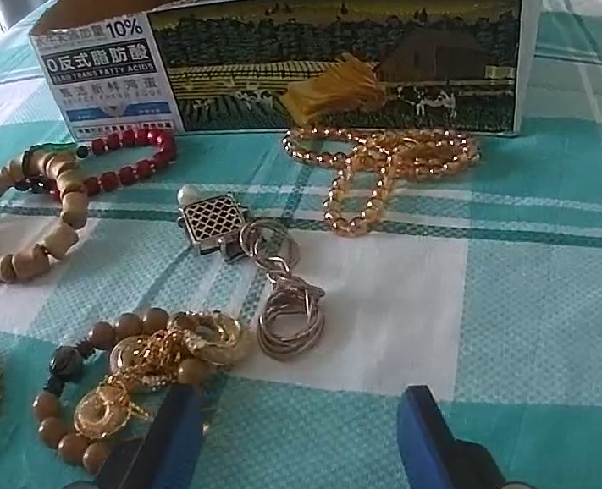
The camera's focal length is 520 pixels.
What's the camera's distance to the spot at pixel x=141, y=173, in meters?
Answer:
Approximately 0.268 m.
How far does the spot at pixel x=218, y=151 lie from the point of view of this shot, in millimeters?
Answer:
279 mm from the camera.
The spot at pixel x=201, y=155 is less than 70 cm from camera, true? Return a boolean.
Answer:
true
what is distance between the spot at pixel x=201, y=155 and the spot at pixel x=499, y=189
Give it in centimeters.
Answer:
Around 15.6 cm.
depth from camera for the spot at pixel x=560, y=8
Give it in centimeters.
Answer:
About 37.9 cm.
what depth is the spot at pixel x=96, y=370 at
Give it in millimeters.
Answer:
It's 186 mm away.
